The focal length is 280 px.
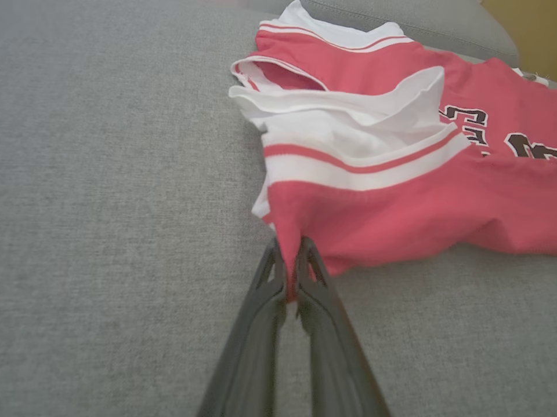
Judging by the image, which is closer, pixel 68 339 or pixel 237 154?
pixel 68 339

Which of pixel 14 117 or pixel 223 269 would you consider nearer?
pixel 223 269

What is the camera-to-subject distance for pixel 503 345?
0.134 m

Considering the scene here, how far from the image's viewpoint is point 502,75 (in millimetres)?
281

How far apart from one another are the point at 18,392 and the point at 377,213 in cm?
15.5

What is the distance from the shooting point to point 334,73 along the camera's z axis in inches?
9.00

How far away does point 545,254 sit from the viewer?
166 millimetres

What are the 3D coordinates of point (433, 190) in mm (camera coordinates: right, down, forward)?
(82, -10, 147)

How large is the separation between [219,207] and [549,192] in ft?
0.744

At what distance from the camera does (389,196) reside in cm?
13.5

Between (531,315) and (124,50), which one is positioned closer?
(531,315)

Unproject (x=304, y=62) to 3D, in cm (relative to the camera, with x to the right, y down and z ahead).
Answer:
(2.1, -11.6, 22.7)

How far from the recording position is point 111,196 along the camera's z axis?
138 mm

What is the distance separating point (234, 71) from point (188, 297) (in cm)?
16.4

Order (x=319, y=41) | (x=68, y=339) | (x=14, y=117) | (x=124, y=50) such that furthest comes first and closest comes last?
(x=319, y=41), (x=124, y=50), (x=14, y=117), (x=68, y=339)

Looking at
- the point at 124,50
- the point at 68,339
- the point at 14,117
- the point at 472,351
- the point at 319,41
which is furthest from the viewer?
the point at 319,41

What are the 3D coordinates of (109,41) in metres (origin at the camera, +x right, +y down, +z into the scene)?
(-0.124, -0.124, 0.213)

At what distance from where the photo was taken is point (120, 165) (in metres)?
0.148

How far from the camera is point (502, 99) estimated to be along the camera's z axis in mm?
254

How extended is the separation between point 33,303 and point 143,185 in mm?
67

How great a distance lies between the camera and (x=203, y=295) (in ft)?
0.398
